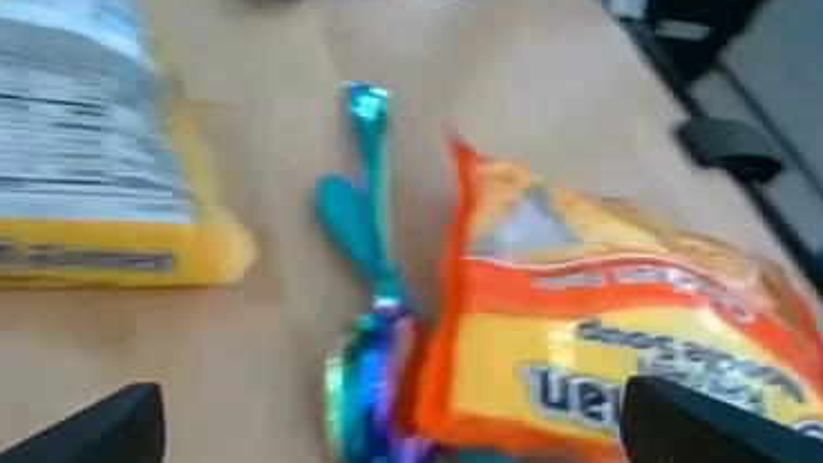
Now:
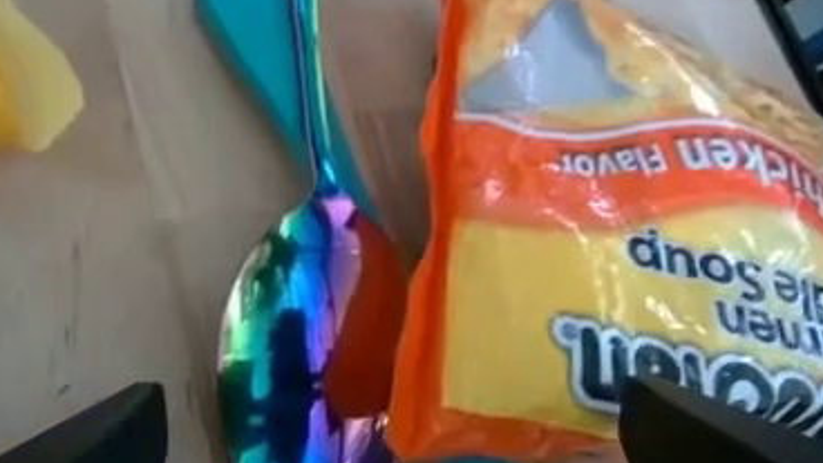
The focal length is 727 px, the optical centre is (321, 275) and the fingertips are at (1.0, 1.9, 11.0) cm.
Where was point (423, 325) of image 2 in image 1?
[439, 369]
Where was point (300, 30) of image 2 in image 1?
[372, 216]
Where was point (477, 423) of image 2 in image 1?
[472, 420]
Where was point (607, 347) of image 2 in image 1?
[555, 382]
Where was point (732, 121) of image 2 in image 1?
[656, 255]
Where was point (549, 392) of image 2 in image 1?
[517, 404]
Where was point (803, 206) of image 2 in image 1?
[710, 305]
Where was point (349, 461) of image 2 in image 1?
[405, 456]
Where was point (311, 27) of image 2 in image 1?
[381, 214]
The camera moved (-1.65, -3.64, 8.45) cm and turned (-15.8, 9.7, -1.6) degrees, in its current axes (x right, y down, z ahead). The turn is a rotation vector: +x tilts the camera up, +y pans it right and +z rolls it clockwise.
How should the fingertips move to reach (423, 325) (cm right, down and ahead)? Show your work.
In image 1: (439, 369)
Lens distortion: small
With the camera's turn undone = (439, 369) rotated by (15.8, -9.7, 1.6) degrees = (314, 168)
Parallax in y = 168 - 325 = -157 px
Pixels from centre = 168 - 275 = -107 px
Depth = (focal length * move down - pixels from centre * move ahead) / parallax = (727 * (-3.64) - (-107) * 8.45) / (-157) = (-2646.28 - (-904.15)) / (-157) = -1742.13 / (-157) = 11.1 cm
Right of the camera = (x - centre x) * depth / focal length = (423 - 321) * 11.1 / 727 = 1.6 cm
Down from the camera = (y - centre y) * depth / focal length = (325 - 275) * 11.1 / 727 = 0.8 cm
Offset = (right, down, depth) - fingertips = (1.6, 0.8, 11.1) - (1.0, 1.9, 11.0) = (0.6, -1.1, 0.1) cm
Would the fingertips close on that exact spot? maybe
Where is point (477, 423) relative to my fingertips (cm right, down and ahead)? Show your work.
In image 1: (472, 420)
Lens distortion: small
With the camera's turn undone = (472, 420) rotated by (15.8, -9.7, 1.6) degrees = (343, 219)
Parallax in y = 219 - 423 = -204 px
Pixels from centre = 219 - 275 = -56 px
Depth = (focal length * move down - pixels from centre * move ahead) / parallax = (727 * (-3.64) - (-56) * 8.45) / (-204) = (-2646.28 - (-473.2)) / (-204) = -2173.08 / (-204) = 10.7 cm
Right of the camera = (x - centre x) * depth / focal length = (477 - 321) * 10.7 / 727 = 2.3 cm
Down from the camera = (y - centre y) * depth / focal length = (423 - 275) * 10.7 / 727 = 2.2 cm
Offset = (right, down, depth) - fingertips = (2.3, 2.2, 10.7) - (1.0, 1.9, 11.0) = (1.3, 0.3, -0.3) cm
Would the fingertips close on that exact spot? yes
